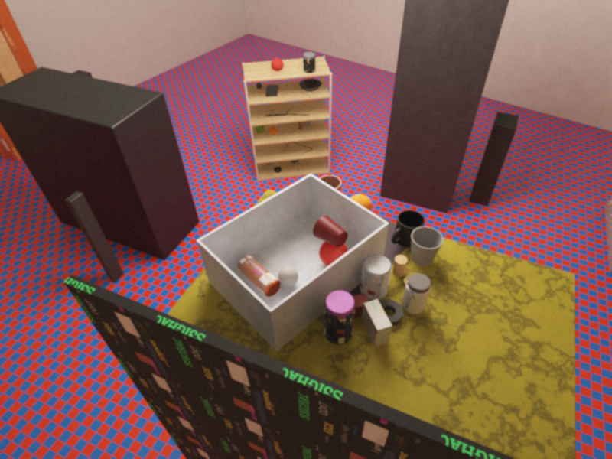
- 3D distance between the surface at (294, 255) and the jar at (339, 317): 33.9cm.
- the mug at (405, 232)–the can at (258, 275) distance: 44.5cm.
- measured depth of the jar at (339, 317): 95.1cm.
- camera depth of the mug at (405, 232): 122.1cm.
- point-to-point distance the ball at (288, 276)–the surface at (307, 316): 13.2cm.
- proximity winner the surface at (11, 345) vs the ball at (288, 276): The ball at (288, 276).
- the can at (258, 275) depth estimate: 112.7cm.
